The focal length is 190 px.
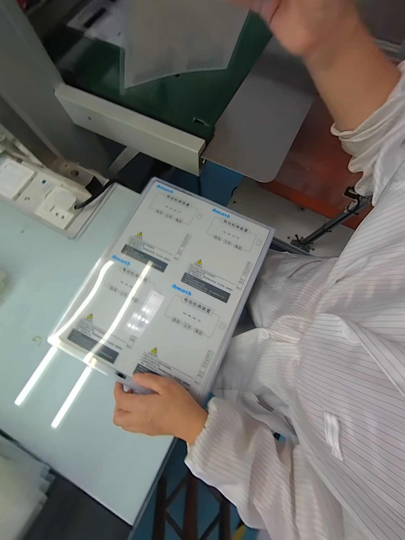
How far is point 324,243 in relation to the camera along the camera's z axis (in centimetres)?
69.4

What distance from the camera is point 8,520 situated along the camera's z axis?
0.253m

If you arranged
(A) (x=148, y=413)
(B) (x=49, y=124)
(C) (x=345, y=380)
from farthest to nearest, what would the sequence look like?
(B) (x=49, y=124) → (A) (x=148, y=413) → (C) (x=345, y=380)

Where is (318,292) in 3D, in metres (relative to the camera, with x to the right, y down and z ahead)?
(0.178, 0.034, 0.289)

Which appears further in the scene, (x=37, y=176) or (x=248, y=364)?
(x=37, y=176)

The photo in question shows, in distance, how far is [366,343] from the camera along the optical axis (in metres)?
0.151

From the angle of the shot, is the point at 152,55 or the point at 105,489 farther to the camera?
the point at 152,55

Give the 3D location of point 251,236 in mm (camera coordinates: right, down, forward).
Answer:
(100, -70, 386)

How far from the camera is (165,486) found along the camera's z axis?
0.940m

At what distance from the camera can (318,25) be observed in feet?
0.657

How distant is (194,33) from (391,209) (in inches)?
17.59

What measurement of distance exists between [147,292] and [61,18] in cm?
88.9

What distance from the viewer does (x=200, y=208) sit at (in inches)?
15.70

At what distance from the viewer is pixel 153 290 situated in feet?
1.164

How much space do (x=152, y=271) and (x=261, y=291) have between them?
22.6 centimetres

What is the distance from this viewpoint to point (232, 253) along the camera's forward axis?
37.5 cm

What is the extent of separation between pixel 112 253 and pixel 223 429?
34.8cm

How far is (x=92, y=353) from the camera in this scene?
0.328 metres

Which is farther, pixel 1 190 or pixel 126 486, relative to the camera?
pixel 1 190

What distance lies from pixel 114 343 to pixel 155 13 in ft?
1.753

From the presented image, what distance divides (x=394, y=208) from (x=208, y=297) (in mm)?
274

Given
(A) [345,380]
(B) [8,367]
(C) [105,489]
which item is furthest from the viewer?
(B) [8,367]

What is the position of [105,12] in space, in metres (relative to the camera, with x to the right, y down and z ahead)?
(-0.307, -0.814, 0.593)
